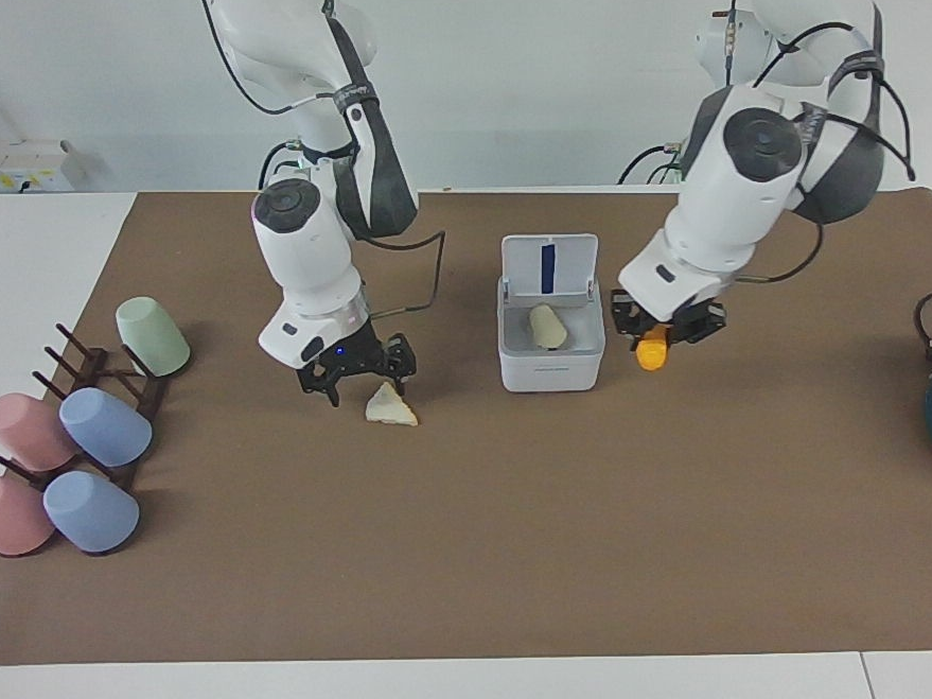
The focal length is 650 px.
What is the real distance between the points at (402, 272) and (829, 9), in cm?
74.2
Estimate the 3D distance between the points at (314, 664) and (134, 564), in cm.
27.5
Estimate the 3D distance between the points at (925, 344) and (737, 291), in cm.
30.5
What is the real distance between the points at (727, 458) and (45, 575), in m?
0.912
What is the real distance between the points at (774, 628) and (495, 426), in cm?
44.5
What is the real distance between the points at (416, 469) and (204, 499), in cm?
28.6
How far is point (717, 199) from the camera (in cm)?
54.9
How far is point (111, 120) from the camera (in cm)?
181.6
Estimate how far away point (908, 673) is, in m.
0.778
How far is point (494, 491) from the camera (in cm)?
89.9
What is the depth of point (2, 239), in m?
1.145
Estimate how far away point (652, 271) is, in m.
0.627
